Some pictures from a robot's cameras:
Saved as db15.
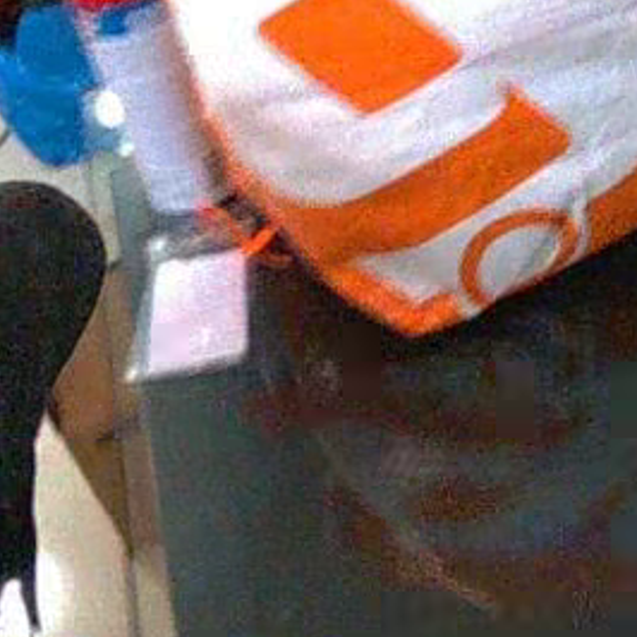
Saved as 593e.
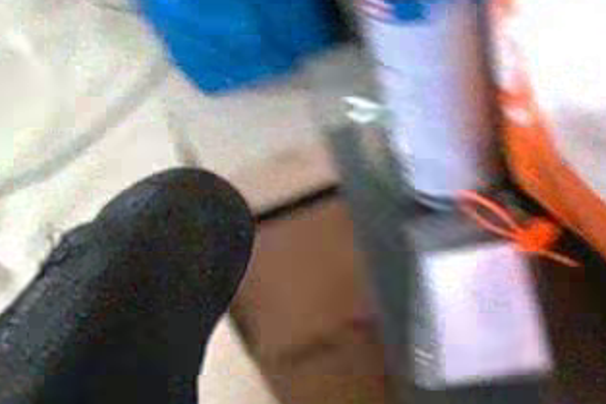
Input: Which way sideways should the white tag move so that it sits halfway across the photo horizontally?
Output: left
